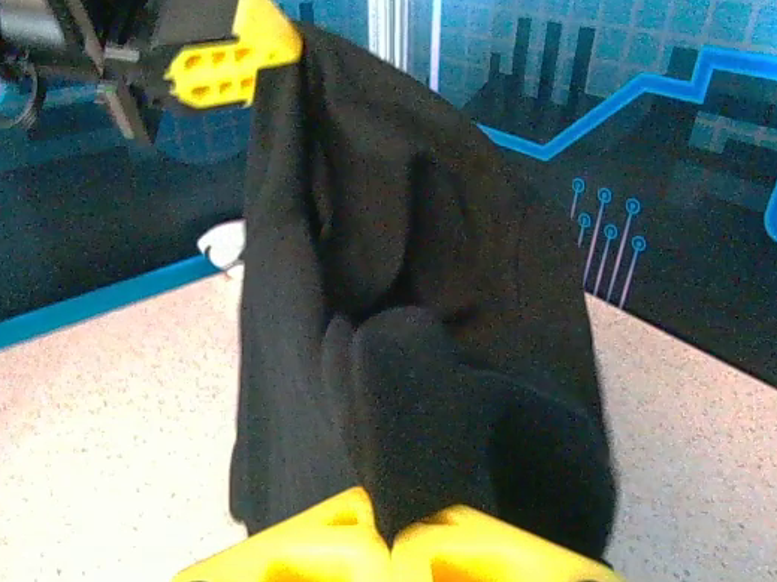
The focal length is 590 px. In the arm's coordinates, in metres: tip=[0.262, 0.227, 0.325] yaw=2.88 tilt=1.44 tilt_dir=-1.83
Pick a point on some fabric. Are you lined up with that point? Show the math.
Fabric: at (411, 281)
Where the gripper would land if lowered vertically: below the picture
Error right in the picture ≈ 0.009 m
Error up in the picture ≈ 0.147 m
Picture right, in the arm's axes = (cos(yaw), sin(yaw)) = (cos(2.88), sin(2.88)) = (-0.966, 0.259)
Picture up, in the arm's axes = (-sin(yaw), cos(yaw)) = (-0.259, -0.966)
Move = error right · picture right + error up · picture up = 0.009 · (-0.966, 0.259) + 0.147 · (-0.259, -0.966) = (-0.047, -0.140) m
Goal = tip + move = (0.262, 0.227) + (-0.047, -0.140) = (0.215, 0.087) m
Distance to move = √((-0.047)² + (-0.140)²) = 0.148 m
Lined up (within 0.02 m)? 0.148 ≥ 0.02, so no
